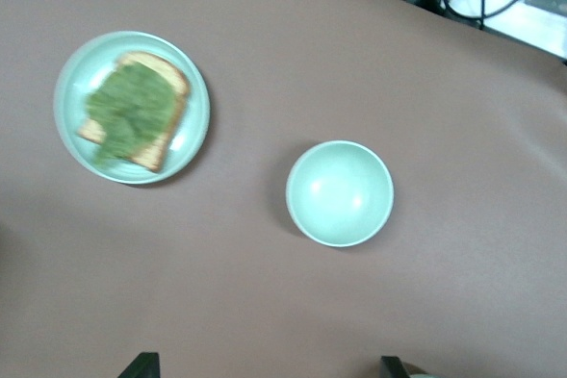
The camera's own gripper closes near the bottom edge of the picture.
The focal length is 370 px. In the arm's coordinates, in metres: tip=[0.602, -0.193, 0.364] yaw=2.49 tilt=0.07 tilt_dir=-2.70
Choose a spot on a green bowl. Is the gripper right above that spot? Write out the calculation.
Green bowl: at (339, 185)
Going straight down, the gripper lands at: (278, 272)
Gap right in the picture ≈ 0.086 m
Gap up in the picture ≈ 0.123 m
Picture right, in the arm's axes = (cos(yaw), sin(yaw)) = (cos(2.49), sin(2.49)) = (-0.795, 0.606)
Picture up, in the arm's axes = (-sin(yaw), cos(yaw)) = (-0.606, -0.795)
Move = gap right × picture right + gap up × picture up = 0.086 × (-0.795, 0.606) + 0.123 × (-0.606, -0.795) = (-0.143, -0.046) m
Target = tip + move = (0.602, -0.193) + (-0.143, -0.046) = (0.459, -0.239) m
Distance to move = √((-0.143)² + (-0.046)²) = 0.150 m
Lined up (within 0.02 m)? 0.150 ≥ 0.02, so no
